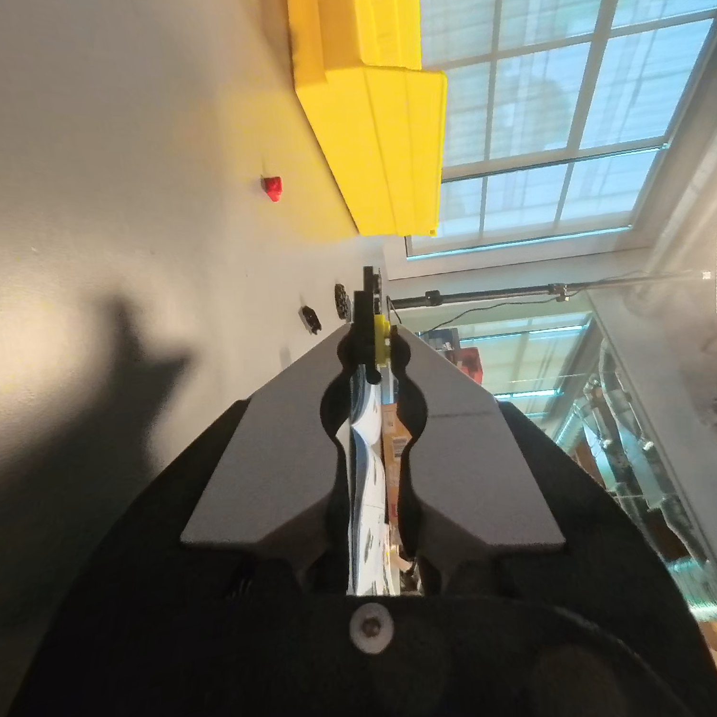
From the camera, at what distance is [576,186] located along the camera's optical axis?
3.161 meters

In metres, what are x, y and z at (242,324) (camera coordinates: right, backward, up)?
(-0.046, -0.156, 0.013)

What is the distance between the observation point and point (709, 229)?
2.517 meters

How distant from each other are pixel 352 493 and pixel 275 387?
9.51 inches

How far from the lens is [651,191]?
3114 millimetres

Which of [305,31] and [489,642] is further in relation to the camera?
[305,31]

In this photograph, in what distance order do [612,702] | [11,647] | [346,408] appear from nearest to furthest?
[612,702]
[11,647]
[346,408]

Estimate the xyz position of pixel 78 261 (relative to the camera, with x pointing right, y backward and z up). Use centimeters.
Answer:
(-5.9, -8.5, 2.0)

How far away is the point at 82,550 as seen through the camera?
7.8cm

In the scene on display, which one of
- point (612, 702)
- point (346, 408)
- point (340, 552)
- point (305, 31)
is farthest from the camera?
point (305, 31)

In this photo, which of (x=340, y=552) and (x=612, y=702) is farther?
(x=340, y=552)

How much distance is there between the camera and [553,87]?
2589mm

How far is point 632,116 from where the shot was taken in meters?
2.714

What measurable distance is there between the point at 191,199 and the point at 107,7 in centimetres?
4.7

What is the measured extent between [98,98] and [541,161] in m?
3.606

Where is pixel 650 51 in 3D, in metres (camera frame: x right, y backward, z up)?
(1.881, -2.402, 1.969)

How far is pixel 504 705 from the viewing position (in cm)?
4.2

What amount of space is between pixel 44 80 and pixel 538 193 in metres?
3.766

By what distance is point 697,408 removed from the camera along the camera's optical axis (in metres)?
2.702

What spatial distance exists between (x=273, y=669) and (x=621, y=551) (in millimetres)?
55

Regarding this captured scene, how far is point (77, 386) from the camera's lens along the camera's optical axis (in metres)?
0.081
